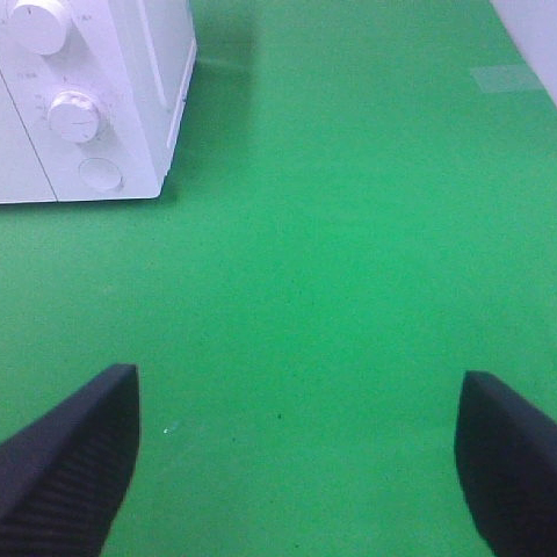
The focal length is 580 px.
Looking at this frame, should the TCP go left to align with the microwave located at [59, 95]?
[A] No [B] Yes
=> [B] Yes
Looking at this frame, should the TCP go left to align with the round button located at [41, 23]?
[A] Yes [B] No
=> [A] Yes
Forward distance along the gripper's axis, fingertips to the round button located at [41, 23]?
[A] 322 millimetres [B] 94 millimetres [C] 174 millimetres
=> [A] 322 millimetres
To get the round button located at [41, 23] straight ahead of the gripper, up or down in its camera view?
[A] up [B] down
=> [A] up
